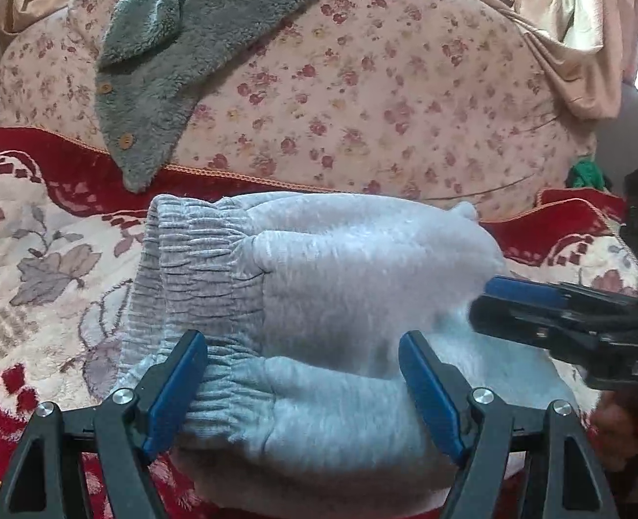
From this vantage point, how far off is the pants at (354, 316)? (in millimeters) 136 millimeters
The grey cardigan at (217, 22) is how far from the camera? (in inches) 14.3 inches
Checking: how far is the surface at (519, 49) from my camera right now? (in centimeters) 47.1 centimeters
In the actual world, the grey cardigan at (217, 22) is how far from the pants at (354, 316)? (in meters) 0.510 meters
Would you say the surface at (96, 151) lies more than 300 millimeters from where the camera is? yes
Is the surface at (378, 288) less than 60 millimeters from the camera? no
